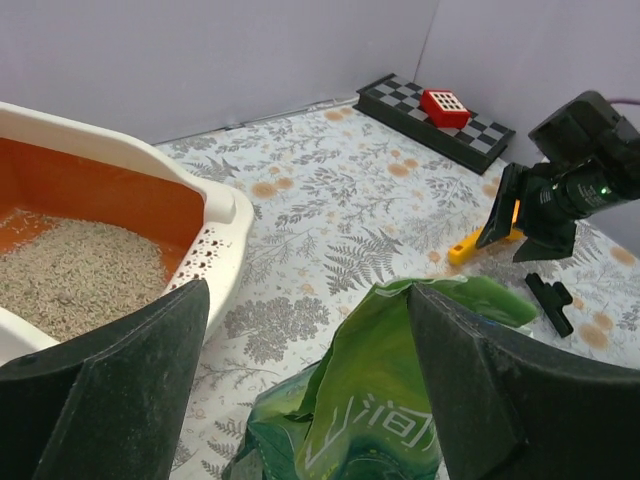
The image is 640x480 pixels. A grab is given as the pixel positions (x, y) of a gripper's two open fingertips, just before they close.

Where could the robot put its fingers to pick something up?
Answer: [[527, 292], [569, 311]]

